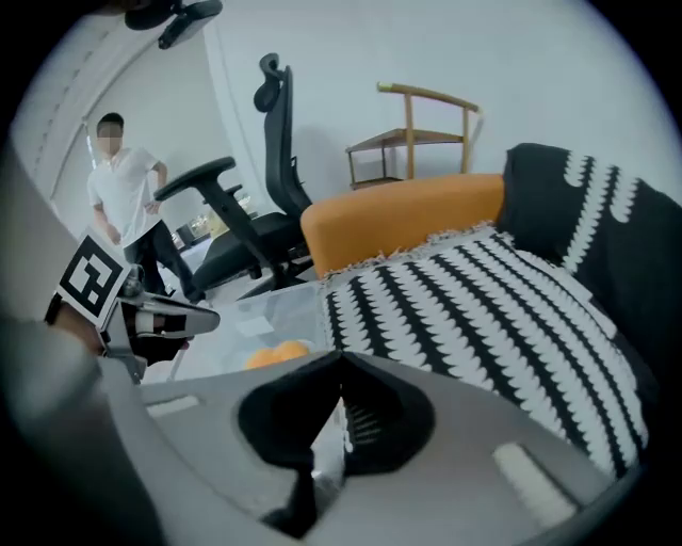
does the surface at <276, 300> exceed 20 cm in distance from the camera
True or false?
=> true
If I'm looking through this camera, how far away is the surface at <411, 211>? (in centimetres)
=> Maybe 31.5 cm.
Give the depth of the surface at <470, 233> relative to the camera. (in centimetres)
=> I'd say 35.8 cm.
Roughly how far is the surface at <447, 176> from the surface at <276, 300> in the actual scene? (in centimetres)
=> ~62.6 cm
